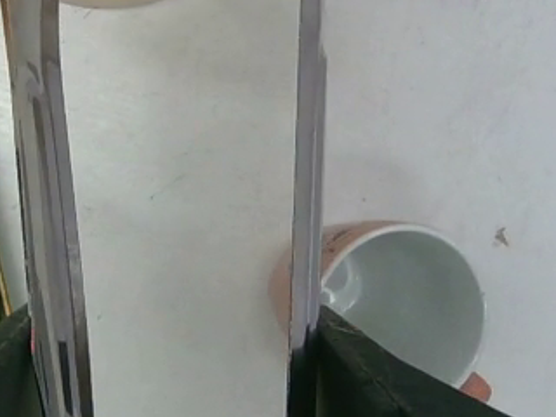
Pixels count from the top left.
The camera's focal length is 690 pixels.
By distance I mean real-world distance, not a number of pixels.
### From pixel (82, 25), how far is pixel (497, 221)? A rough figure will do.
~26 centimetres

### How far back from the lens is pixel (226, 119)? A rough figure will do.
~37 centimetres

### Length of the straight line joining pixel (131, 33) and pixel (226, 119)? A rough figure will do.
~7 centimetres

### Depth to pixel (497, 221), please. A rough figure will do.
~42 centimetres

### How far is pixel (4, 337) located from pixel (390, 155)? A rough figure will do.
~31 centimetres

